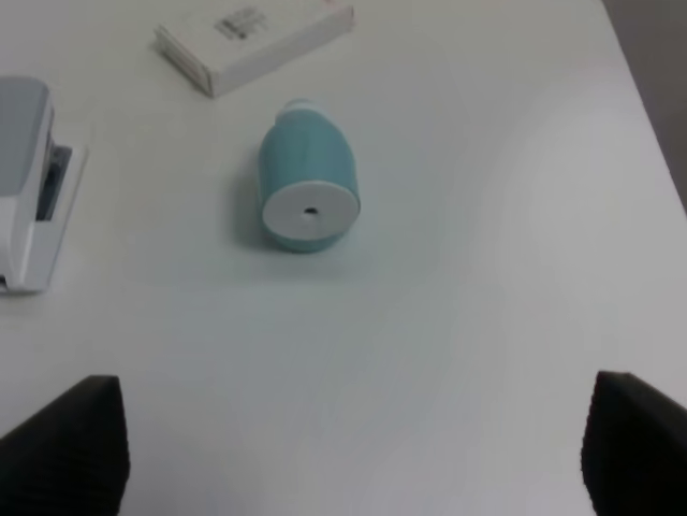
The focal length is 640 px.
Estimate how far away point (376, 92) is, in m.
0.55
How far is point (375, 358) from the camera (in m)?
0.40
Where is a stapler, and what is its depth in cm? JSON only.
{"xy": [27, 183], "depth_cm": 38.1}
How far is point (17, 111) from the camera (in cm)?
39.1
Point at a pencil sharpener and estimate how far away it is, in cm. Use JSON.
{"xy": [308, 190], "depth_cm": 37.5}
